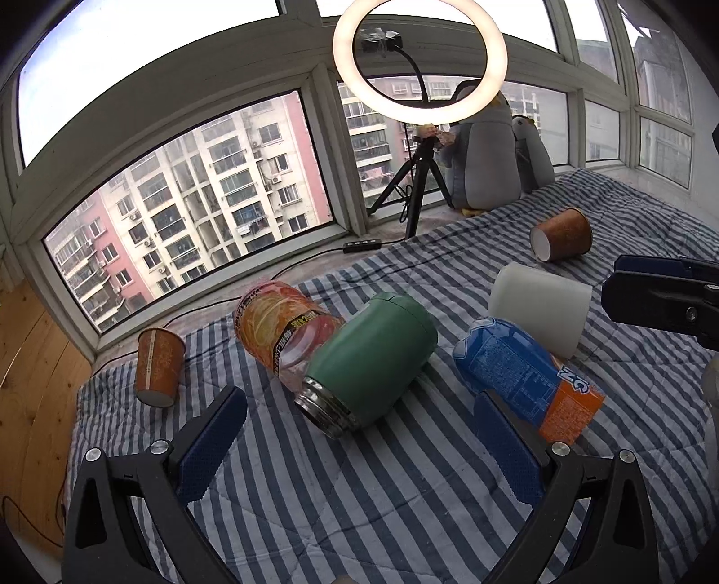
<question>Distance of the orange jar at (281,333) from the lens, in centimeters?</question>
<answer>22.8</answer>
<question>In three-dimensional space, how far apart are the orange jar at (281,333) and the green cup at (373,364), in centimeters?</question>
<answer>8.4</answer>
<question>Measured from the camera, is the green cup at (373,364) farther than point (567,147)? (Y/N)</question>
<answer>N</answer>
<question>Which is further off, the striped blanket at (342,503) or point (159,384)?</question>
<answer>point (159,384)</answer>
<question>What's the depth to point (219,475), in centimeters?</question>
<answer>20.1</answer>
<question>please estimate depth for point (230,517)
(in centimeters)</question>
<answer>16.8</answer>
